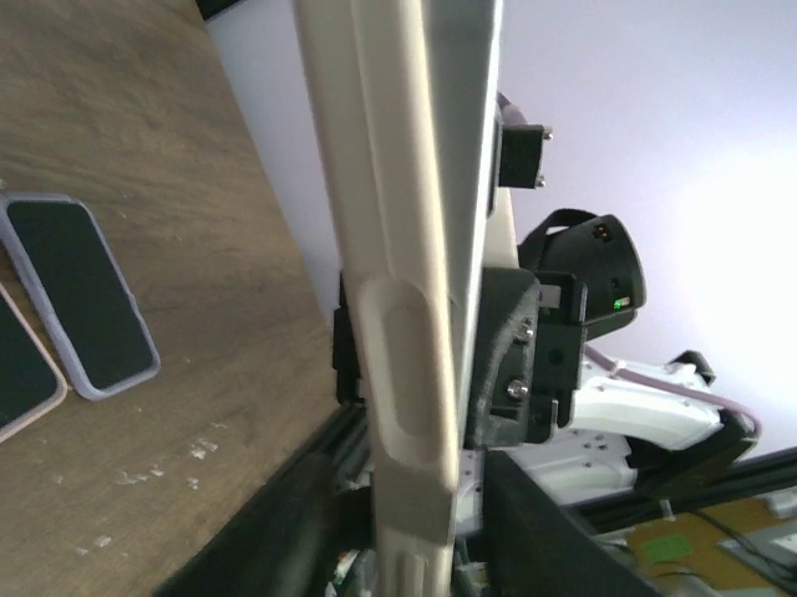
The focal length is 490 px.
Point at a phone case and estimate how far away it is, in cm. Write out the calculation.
Position in the image: (26, 270)
Endpoints: (30, 193), (127, 388)
Size in the image = √((127 − 30)² + (388 − 193)²) = 218 px
Actual size ≈ 15.6 cm
Distance = focal length × actual size / size in the image = 490 × 15.6 / 218 = 35.1 cm
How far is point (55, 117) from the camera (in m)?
0.408
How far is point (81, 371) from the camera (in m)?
0.331
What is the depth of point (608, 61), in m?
0.723
